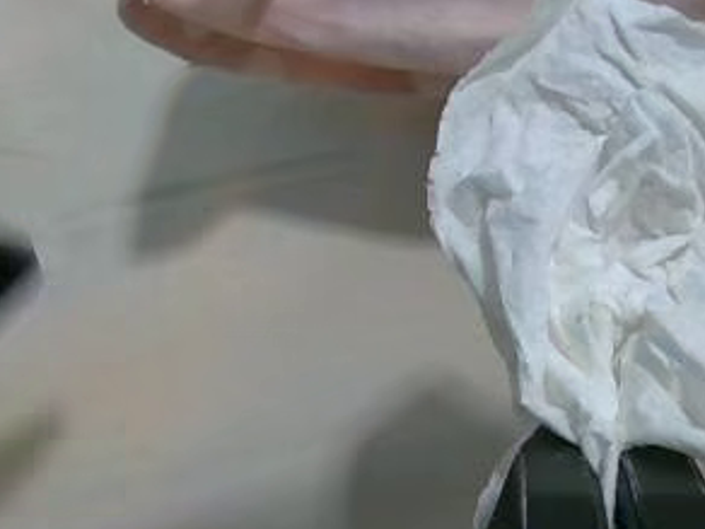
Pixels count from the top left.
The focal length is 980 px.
How do the crumpled tissue at [638, 247] and point [254, 15] compare, which is closer to the camera?
A. the crumpled tissue at [638, 247]
B. point [254, 15]
A
Let me check the distance from point [92, 237] to the crumpled tissue at [638, 247].
A. 3.7 inches
B. 2.0 inches
C. 6.7 inches
D. 12.4 inches
C
which one closer to camera, point [643, 10] or point [612, 498]?
A. point [612, 498]
B. point [643, 10]
A
I want to know how far point [92, 237] is from the camera.
A. 18.9 inches
B. 9.9 inches
C. 5.2 inches
D. 36.1 inches
B
How far back from the lens is point [703, 286]?
A. 4.1 inches
B. 1.5 inches
C. 2.5 inches
D. 6.8 inches
A
For the log: distance between point [612, 498] and point [703, 286]? [inches]
1.2 inches.
Tell me the distance from the camera to point [619, 506].
A. 2.3 inches
B. 3.4 inches
B
How far does point [619, 506] sit from point [27, 192]?
A. 5.4 inches
B. 3.5 inches
C. 8.4 inches
D. 13.0 inches
C
